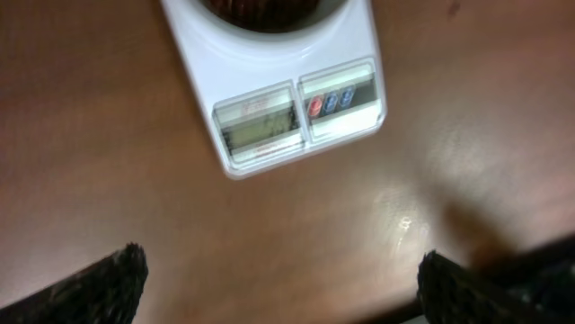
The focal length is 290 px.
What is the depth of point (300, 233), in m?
0.299
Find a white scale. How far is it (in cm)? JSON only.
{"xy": [288, 85], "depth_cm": 24.1}
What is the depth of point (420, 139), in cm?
29.6
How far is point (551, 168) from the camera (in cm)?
33.1
